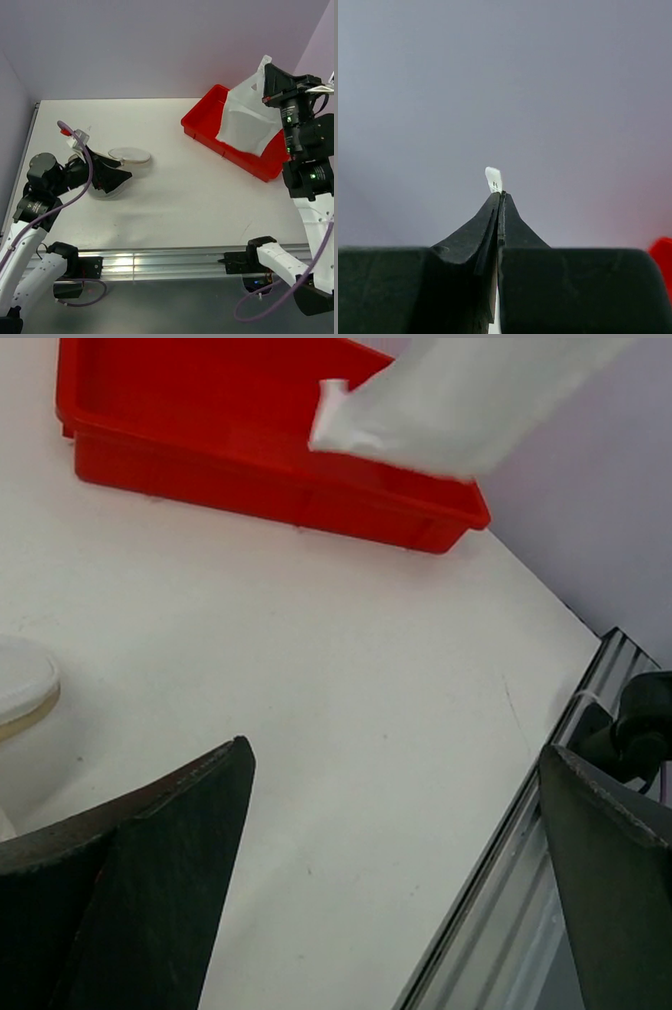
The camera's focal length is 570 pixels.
Operator: Distance from the end of the fingers to the red tray at pixel (246, 468), please.
Robot: The red tray at pixel (246, 468) is 0.442 m away.
